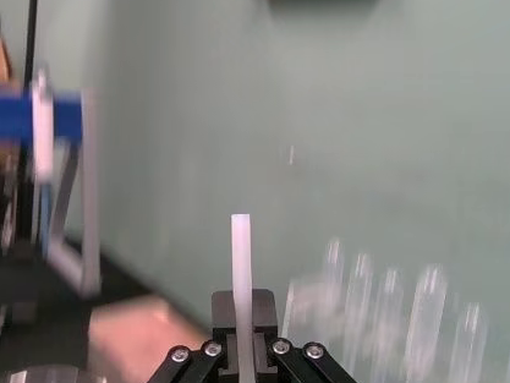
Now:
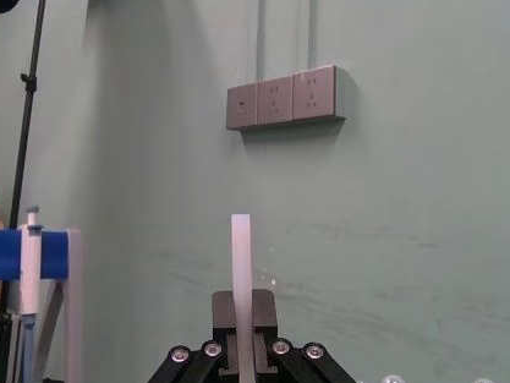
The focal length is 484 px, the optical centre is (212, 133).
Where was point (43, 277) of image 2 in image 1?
[57, 143]
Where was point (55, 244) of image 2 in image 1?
[68, 110]
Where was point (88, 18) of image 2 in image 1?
out of view
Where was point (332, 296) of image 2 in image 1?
[350, 174]
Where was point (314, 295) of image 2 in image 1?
[332, 172]
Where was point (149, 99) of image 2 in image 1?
out of view
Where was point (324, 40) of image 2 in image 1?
out of view
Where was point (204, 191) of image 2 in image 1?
[224, 60]
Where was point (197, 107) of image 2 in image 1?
out of view
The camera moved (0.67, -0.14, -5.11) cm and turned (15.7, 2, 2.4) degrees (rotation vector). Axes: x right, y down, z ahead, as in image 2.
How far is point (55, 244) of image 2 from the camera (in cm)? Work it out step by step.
Match in image 1: (68, 110)
Lens distortion: small
Corrected for the turn = (68, 110) rotated by (-15.7, -2, -2.4) degrees = (47, 252)
Parallax in x = 47 − 55 = -8 px, too small to triangulate
Depth by eye ≈ 70.9 cm
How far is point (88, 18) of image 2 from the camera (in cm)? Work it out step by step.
Match in image 1: out of view, so can't triangulate
Depth by eye ≈ 166.1 cm
